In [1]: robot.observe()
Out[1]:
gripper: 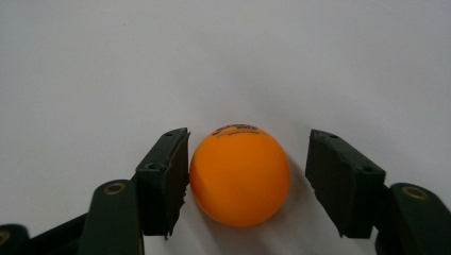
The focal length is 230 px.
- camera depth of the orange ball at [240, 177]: 8.2 centimetres
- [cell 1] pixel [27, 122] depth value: 13.2 centimetres
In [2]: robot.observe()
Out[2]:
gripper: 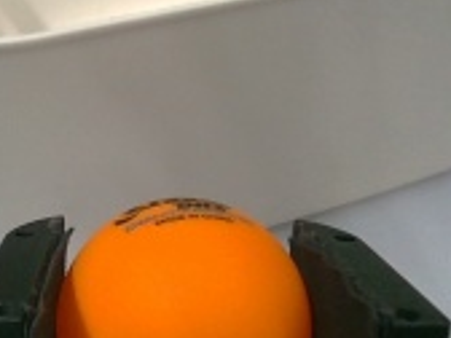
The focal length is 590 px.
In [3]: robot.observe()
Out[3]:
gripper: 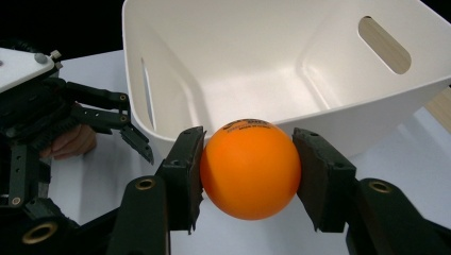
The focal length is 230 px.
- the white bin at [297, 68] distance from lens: 36.0 centimetres
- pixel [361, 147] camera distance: 25.2 centimetres
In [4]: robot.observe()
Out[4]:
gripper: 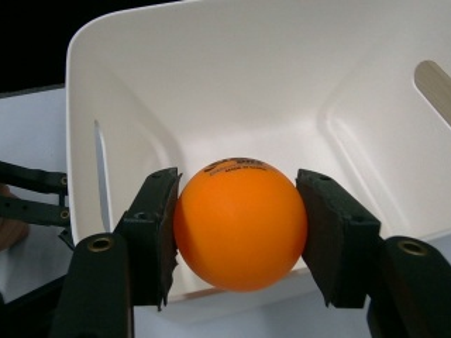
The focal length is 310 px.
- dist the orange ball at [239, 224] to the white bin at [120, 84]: 19.9 centimetres
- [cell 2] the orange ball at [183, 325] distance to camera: 6.5 centimetres
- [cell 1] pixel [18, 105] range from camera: 13.7 centimetres
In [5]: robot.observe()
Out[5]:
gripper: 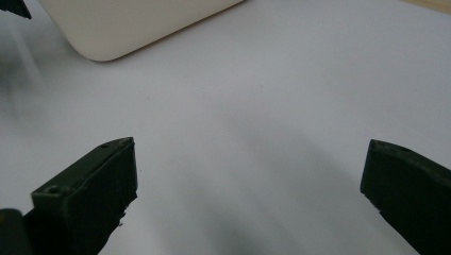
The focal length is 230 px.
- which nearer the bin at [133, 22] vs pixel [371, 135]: Pixel [371, 135]
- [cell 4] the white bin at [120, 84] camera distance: 23.0 centimetres
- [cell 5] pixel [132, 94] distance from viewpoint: 21.7 centimetres
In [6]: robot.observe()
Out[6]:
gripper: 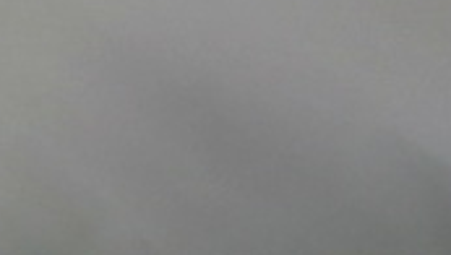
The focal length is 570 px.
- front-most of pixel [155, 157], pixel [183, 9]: Pixel [155, 157]
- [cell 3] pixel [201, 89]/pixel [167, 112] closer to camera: Pixel [167, 112]
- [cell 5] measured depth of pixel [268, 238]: 13.5 centimetres
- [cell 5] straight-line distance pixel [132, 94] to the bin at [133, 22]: 7.4 centimetres
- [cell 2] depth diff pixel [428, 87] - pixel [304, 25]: 5.7 centimetres
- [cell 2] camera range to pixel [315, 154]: 23.2 centimetres
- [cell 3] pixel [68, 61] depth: 37.2 centimetres
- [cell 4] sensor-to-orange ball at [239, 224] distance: 6.7 centimetres
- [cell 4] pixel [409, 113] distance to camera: 26.9 centimetres
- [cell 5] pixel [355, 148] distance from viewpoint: 16.6 centimetres
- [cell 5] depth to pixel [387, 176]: 7.7 centimetres
